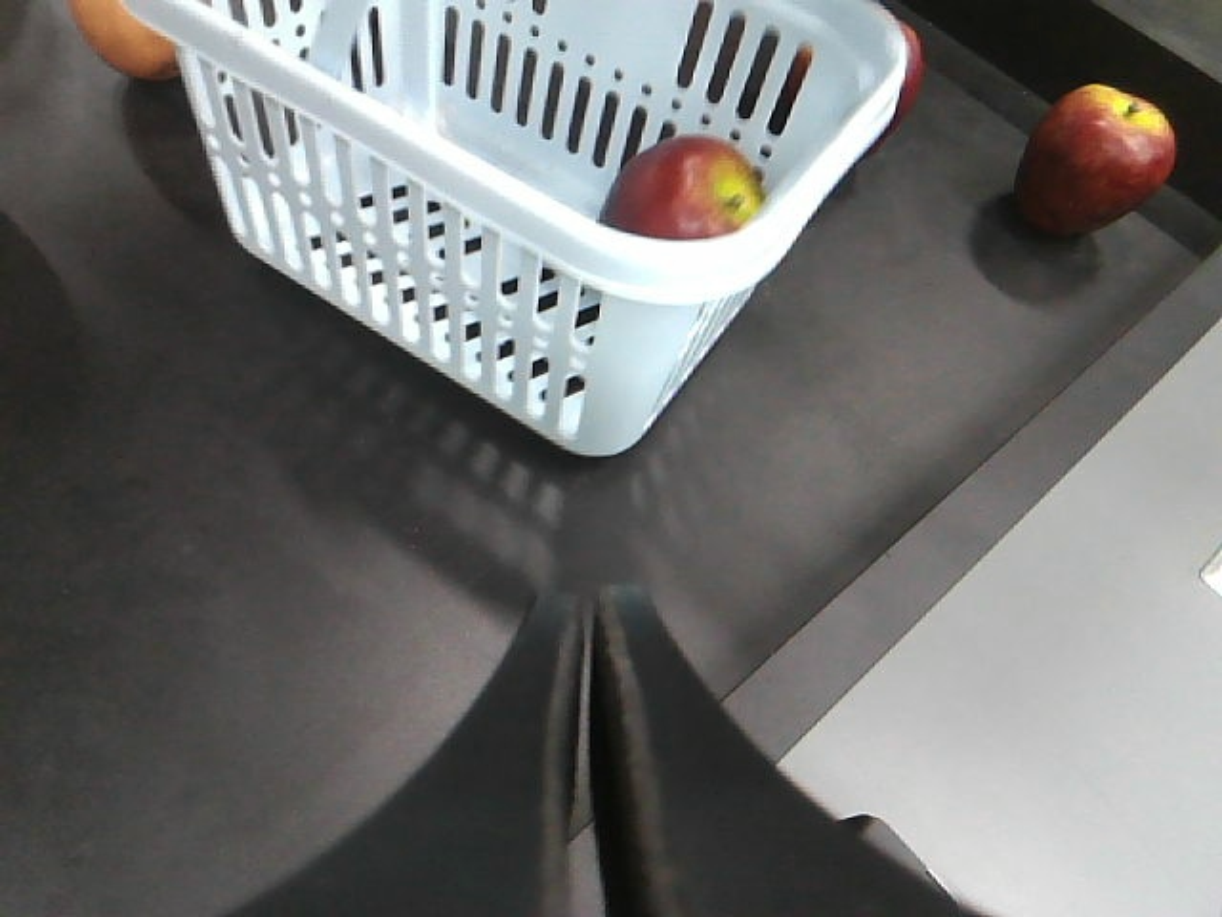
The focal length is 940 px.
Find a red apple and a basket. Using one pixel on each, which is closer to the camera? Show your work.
Red apple: pixel (684, 190), depth ≈ 41.5 cm
Basket: pixel (417, 157), depth ≈ 29.3 cm
Comparison: 29.3 < 41.5
Answer: basket
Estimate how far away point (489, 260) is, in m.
0.327
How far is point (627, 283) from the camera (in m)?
0.285
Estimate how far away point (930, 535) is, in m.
0.347
